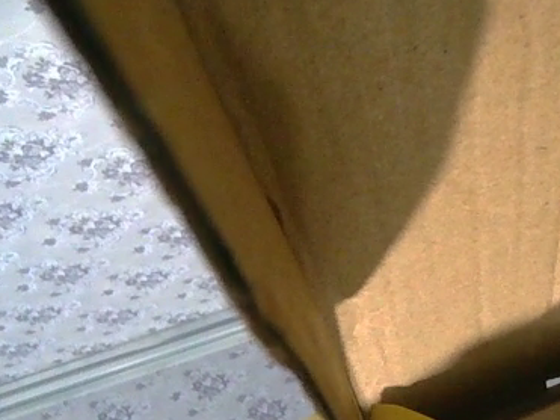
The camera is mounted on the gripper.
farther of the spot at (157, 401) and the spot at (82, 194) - the spot at (157, 401)
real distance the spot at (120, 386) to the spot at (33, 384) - 110 millimeters
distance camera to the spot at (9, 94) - 471 millimeters
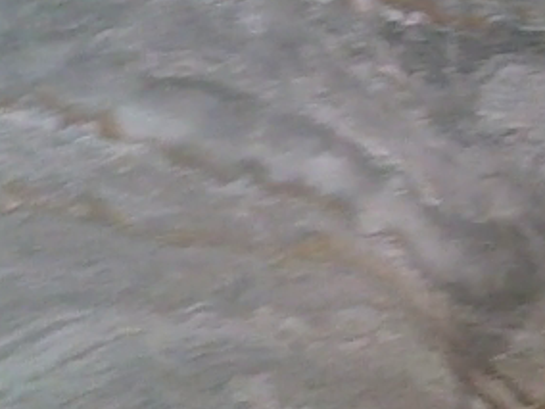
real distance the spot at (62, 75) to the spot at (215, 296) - 58 millimeters
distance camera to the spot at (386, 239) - 171 millimeters
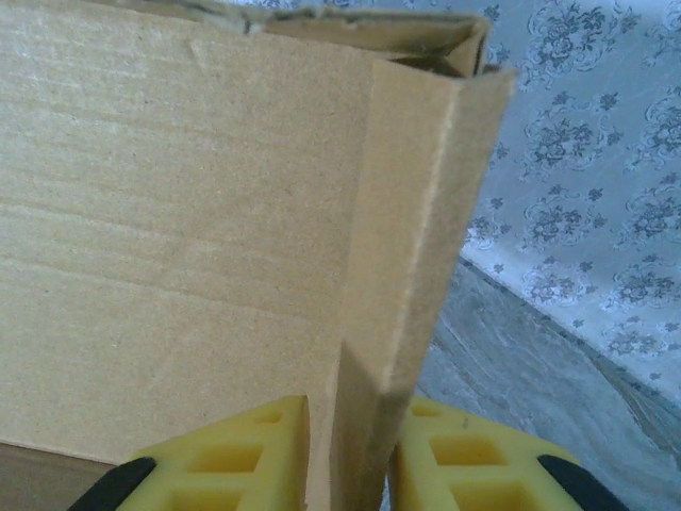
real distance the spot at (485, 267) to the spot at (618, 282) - 133 millimeters
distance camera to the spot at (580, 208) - 393 millimeters
